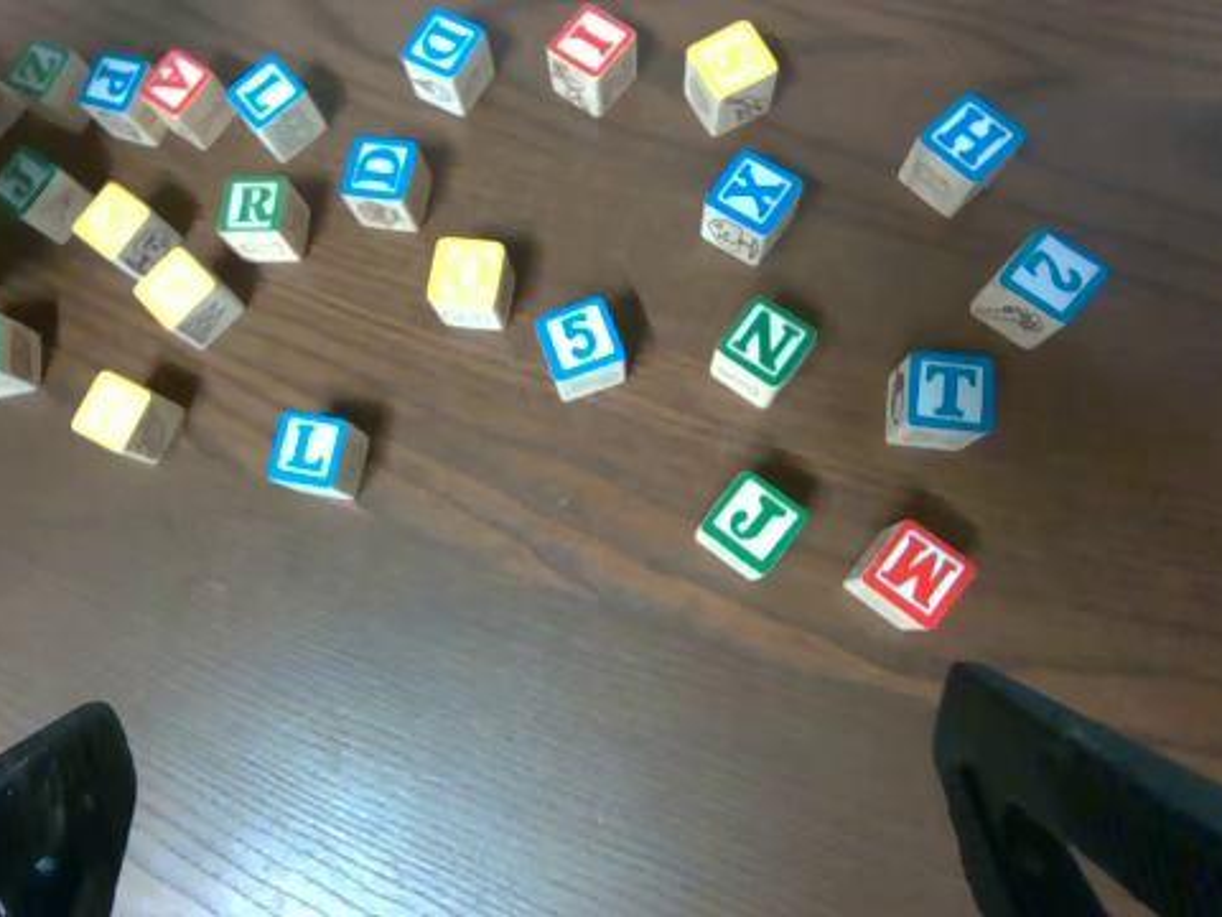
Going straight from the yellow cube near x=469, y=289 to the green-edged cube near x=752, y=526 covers 0.152 metres.
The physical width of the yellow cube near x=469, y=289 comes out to 0.035 metres.
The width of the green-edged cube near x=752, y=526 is 0.031 metres.
